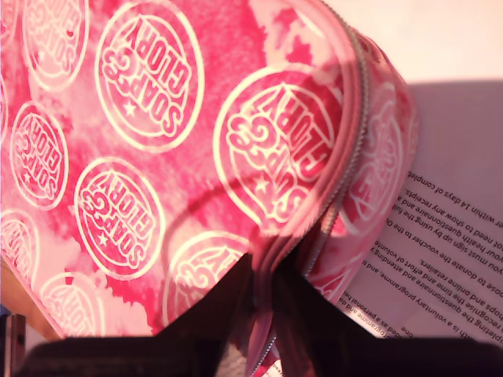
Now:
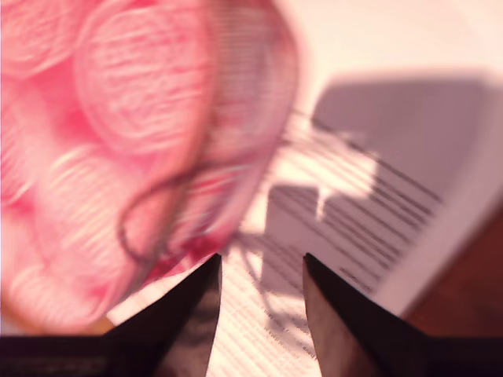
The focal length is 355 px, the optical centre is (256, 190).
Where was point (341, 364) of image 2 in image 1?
on the gripper
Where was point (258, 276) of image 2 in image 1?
hidden
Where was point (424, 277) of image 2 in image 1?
out of view
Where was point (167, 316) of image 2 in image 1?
on the gripper
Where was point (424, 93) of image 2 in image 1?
out of view
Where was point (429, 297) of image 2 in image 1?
out of view
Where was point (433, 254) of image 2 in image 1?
out of view
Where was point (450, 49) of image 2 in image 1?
out of view
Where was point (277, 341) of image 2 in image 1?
out of view
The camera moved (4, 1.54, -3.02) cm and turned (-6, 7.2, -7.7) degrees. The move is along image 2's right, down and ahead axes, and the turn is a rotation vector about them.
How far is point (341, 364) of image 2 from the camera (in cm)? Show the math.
Same point in image 1: it moves with the camera, so can't triangulate
Depth by eye ≈ 9.0 cm
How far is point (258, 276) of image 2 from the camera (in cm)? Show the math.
Same point in image 1: hidden, so can't triangulate
Depth by eye ≈ 22.3 cm
